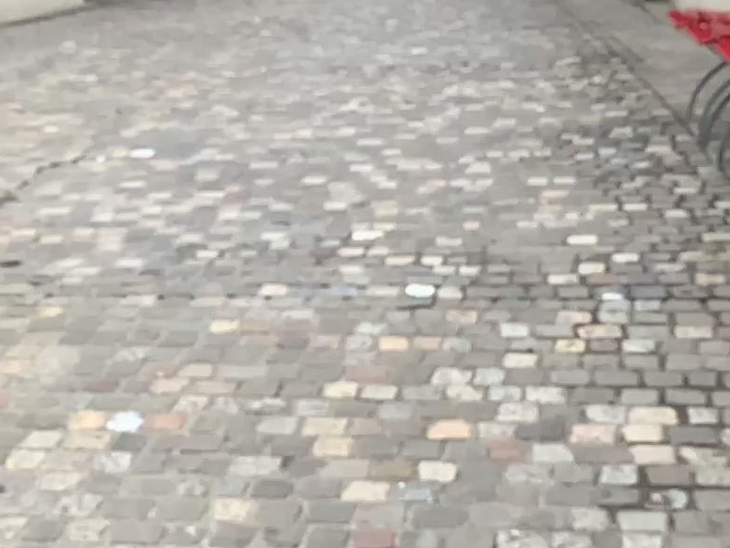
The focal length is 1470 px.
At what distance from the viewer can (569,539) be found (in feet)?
9.28

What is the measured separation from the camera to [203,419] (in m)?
3.42

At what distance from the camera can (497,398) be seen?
11.4 ft

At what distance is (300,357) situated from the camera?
3.78 meters

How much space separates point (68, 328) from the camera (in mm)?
4030

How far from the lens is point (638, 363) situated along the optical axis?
3656 millimetres
